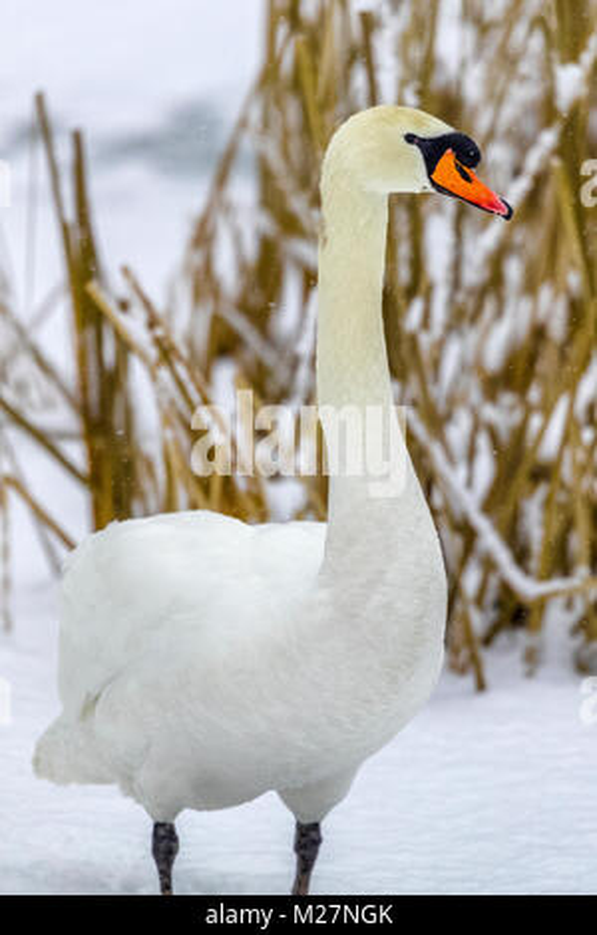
Confirm or deny: the mute swan located at (x=273, y=601) is wider than 0.2 metres. -> Yes
